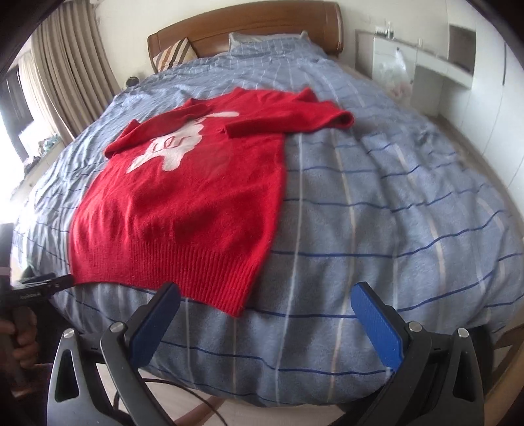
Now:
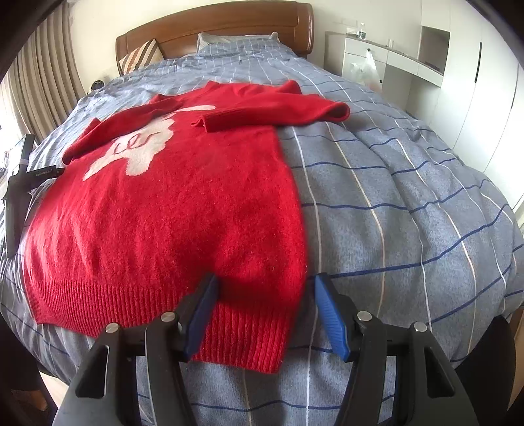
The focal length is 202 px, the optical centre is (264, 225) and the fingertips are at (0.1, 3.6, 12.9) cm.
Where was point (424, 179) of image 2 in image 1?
[414, 183]
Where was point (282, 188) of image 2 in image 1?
[271, 184]
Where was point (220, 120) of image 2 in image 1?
[239, 129]
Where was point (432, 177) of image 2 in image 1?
[422, 181]
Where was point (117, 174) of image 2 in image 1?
[156, 169]
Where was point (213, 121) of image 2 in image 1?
[233, 129]
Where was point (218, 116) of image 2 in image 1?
[237, 125]
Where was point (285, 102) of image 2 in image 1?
[298, 111]
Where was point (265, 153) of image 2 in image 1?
[268, 158]
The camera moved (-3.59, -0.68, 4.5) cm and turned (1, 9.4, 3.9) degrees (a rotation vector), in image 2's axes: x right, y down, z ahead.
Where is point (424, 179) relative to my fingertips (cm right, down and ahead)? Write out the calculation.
Match in image 1: (414, 183)
Lens distortion: too large to triangulate
Depth ≈ 16.4 cm
Right of the camera ≈ 17.3 cm
Down from the camera ≈ -4.9 cm
From the fingertips = (right, down, depth) - fingertips = (17.3, -4.9, 16.4) - (0.1, 3.6, 12.9) = (17.2, -8.5, 3.5) cm
Is that point where the fingertips would close? no
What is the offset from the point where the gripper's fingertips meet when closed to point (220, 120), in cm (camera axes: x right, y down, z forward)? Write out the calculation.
Match in image 1: (239, 129)
Lens distortion: noticeable, but triangulation still works here
Without the rotation = (239, 129) rotated by (-1, -9.4, -3.9) degrees = (198, 133)
Shift in x = 198 - 220 = -22 px
Pixels from centre = 198 - 264 = -66 px
Depth = (focal length * move right - pixels from centre * move ahead) / shift = (202 * (-3.59) - (-66) * 4.5) / (-22) = (-725.18 - (-297)) / (-22) = -428.18 / (-22) = 19.5 cm
Right of the camera ≈ -4.8 cm
Down from the camera ≈ -11.3 cm
From the fingertips = (right, down, depth) - fingertips = (-4.8, -11.3, 19.5) - (0.1, 3.6, 12.9) = (-4.9, -14.9, 6.6) cm
Is that point where the fingertips would close? no
